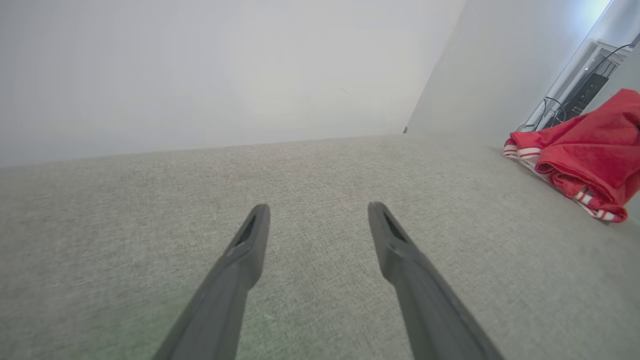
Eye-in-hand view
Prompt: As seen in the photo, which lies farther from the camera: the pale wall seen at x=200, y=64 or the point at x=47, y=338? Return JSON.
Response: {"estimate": "pale wall seen at x=200, y=64"}

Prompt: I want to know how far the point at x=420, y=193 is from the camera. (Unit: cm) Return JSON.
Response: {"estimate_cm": 24}

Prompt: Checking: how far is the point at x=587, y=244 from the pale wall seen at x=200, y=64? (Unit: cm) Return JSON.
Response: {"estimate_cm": 47}

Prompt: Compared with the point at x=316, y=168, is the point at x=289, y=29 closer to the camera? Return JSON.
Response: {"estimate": false}

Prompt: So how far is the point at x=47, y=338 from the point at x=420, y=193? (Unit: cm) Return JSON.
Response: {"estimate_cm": 26}

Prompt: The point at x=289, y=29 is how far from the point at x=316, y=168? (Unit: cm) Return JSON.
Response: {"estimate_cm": 22}

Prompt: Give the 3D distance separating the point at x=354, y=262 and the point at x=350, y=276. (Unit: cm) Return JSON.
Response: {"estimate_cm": 1}

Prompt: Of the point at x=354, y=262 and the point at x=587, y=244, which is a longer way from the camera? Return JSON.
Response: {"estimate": "point at x=587, y=244"}

